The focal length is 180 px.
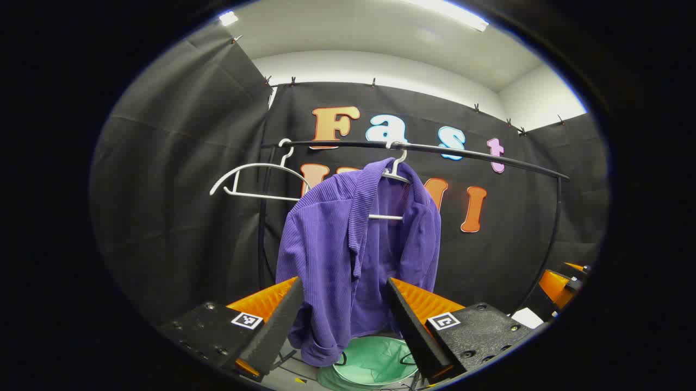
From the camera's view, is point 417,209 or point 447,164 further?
point 447,164

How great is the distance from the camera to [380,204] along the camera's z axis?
14.68 inches

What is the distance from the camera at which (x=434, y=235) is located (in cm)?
36.6

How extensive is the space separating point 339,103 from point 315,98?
0.16m

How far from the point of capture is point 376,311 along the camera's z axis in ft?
1.25

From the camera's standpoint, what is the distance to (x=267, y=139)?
879 millimetres

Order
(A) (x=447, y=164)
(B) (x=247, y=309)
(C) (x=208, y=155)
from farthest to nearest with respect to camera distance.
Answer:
(A) (x=447, y=164) > (C) (x=208, y=155) > (B) (x=247, y=309)

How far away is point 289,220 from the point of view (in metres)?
0.26

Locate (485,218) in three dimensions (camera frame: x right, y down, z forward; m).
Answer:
(0.812, 0.142, 0.777)

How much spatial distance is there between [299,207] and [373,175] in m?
0.14

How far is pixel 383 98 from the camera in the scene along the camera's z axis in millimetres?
867

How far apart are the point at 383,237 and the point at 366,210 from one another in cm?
14.9

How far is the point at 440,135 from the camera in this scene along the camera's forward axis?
82.8cm

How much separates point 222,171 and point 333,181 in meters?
0.63

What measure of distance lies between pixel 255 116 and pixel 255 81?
0.869ft

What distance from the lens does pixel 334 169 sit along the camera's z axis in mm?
850

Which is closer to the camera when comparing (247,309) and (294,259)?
(247,309)

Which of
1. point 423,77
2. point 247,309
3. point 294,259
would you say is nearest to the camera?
point 247,309

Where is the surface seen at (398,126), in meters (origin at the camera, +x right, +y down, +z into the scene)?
(0.280, -0.445, 0.852)

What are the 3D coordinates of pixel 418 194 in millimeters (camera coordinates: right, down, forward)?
(155, -8, 356)

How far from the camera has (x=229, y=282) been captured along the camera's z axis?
2.097 ft

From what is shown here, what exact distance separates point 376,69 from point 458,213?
4.357ft

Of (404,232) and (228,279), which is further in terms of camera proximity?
(228,279)
